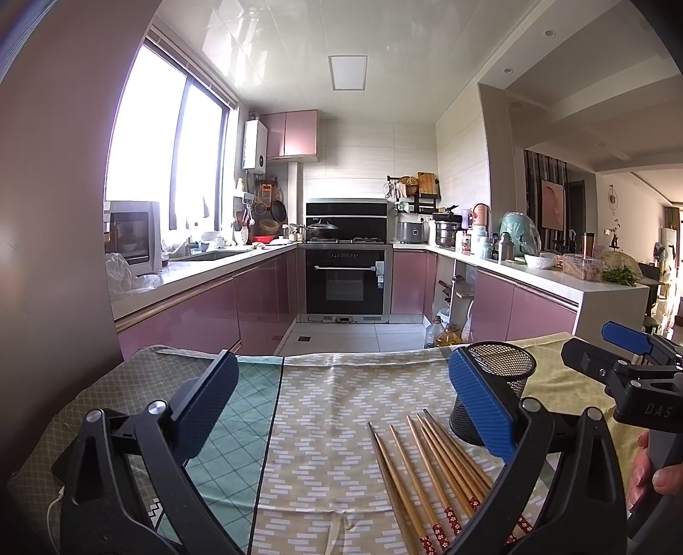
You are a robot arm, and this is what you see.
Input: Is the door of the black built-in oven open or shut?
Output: The oven door is shut.
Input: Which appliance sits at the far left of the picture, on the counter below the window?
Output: It is a microwave.
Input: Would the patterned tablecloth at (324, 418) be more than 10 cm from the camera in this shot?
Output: Yes.
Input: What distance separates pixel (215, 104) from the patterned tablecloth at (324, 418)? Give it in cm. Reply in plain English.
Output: The distance of pixel (215, 104) from the patterned tablecloth at (324, 418) is about 256 cm.
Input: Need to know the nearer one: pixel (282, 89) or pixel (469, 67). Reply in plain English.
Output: Looking at pixel (282, 89) and pixel (469, 67), the camera sits closer to pixel (469, 67).
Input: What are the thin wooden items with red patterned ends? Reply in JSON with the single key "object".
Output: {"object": "chopsticks"}
